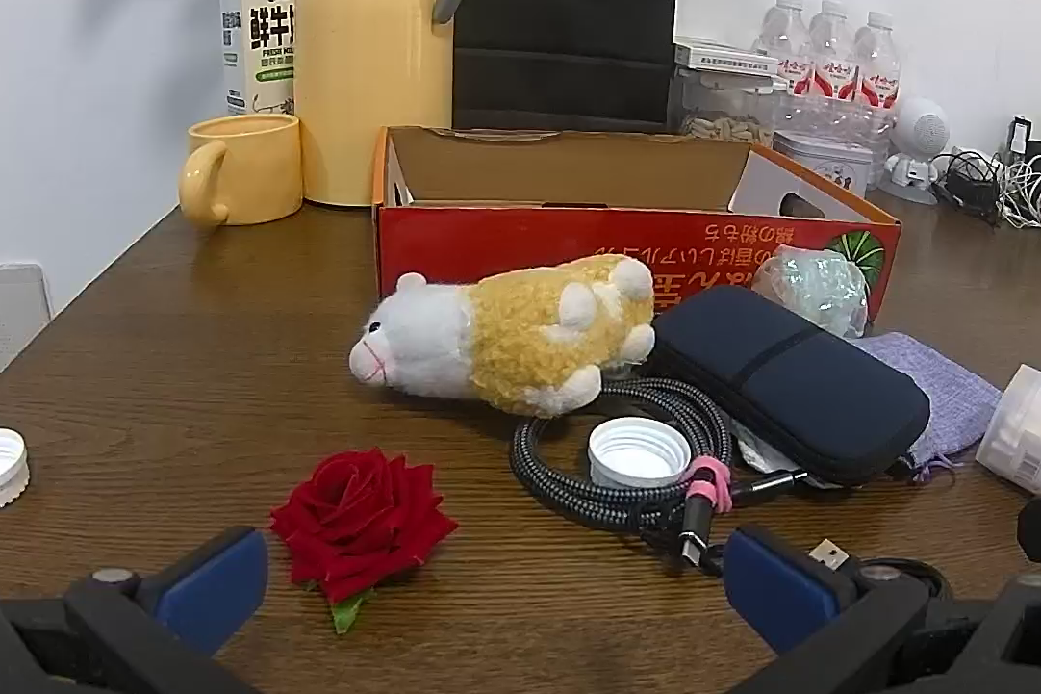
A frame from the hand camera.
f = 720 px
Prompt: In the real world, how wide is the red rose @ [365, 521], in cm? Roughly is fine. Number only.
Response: 5

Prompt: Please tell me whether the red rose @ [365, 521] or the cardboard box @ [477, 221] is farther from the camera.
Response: cardboard box

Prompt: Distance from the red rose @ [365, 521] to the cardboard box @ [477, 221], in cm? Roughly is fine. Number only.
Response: 20

